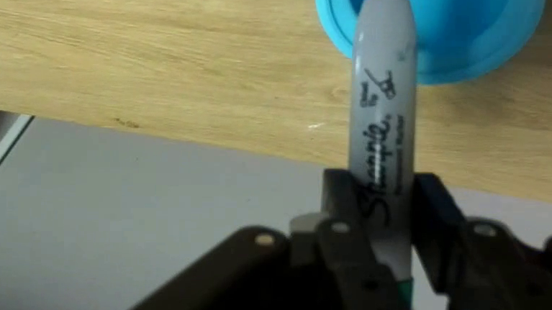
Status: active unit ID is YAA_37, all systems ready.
What's the camera depth reading for the bowl at (477, 68) (cm)? Reply in plain English. The range from the camera to the bowl at (477, 68) is 24.8 cm.
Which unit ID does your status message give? YAA_37
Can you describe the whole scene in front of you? My dark gripper fingers are closed around a grey Sharpie marker with black lettering. Behind it is a light wood surface with part of a bright blue, round container on it. A plain grey area fills the lower part of the view.
i need the depth for pixel (181, 157)
Use cm. Reply in plain English. The z-distance from the camera to pixel (181, 157) is 98.8 cm.
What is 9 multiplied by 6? 54
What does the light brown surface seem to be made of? It seems to be made of wood.
Depth estimate for the marker at (385, 105), please. Use cm. Reply in plain English. The marker at (385, 105) sits 15.6 cm from the camera.
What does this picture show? A black gripper is holding a grey Sharpie marker over a wooden surface, with a blue round container at the top edge.
